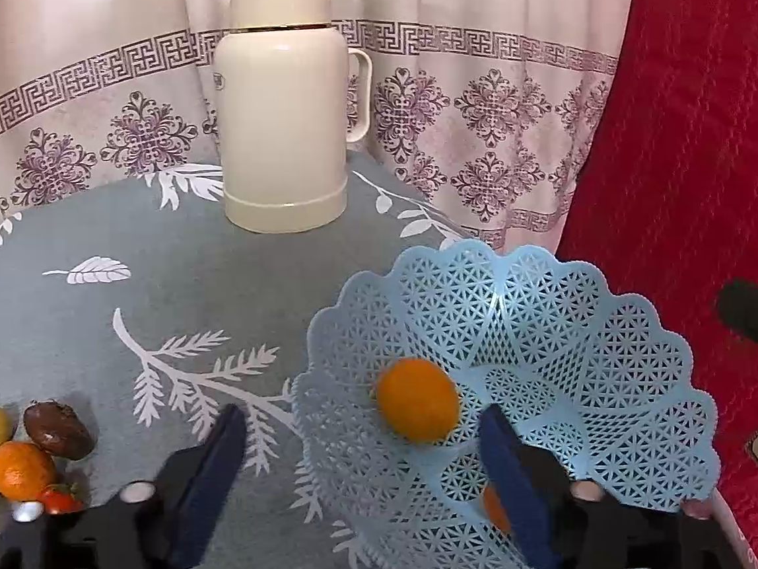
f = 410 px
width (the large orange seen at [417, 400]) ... 38 mm
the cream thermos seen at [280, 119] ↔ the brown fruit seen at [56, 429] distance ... 277 mm
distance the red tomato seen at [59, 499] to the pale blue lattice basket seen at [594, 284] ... 327 mm
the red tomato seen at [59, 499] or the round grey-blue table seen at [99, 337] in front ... the red tomato
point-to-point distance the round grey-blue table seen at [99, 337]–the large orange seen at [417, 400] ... 224 mm
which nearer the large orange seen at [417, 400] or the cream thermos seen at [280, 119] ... the large orange
